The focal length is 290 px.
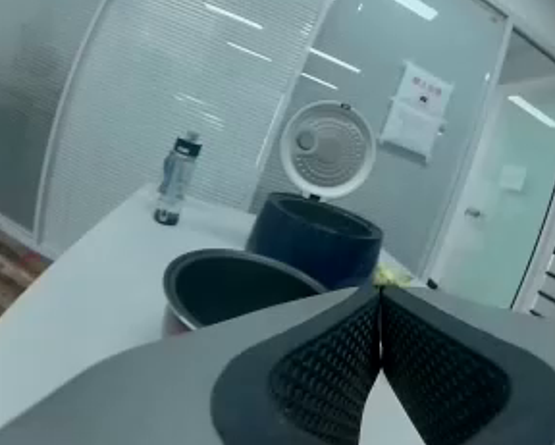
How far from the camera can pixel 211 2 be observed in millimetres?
1236

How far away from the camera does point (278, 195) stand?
2.320 ft

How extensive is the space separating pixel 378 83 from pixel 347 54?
22.7 cm

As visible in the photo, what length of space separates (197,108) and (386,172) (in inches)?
40.40

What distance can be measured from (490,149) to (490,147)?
25 mm

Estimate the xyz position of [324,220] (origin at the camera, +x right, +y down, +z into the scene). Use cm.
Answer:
(12.1, -0.3, 77.3)

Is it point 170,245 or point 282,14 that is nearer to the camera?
point 170,245

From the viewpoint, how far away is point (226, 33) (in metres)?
1.282

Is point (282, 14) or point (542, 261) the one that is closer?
point (282, 14)

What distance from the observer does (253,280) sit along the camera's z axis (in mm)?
505

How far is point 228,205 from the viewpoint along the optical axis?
60.29 inches

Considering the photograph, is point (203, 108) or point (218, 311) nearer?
point (218, 311)

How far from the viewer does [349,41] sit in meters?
1.269

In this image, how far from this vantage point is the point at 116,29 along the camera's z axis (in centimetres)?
129.0

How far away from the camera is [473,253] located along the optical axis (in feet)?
7.280

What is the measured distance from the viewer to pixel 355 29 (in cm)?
124.9

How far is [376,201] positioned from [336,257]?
3.541 feet

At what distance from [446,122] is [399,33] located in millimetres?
582

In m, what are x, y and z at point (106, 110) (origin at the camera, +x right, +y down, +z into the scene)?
(-0.894, -0.505, 1.411)

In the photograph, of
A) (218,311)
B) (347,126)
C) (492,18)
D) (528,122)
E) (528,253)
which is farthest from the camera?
(528,253)

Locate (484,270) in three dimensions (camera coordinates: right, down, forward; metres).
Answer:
(1.657, 0.498, 2.067)

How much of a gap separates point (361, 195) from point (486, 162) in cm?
114.4

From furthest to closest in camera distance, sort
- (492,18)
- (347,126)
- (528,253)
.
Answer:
(528,253) → (492,18) → (347,126)
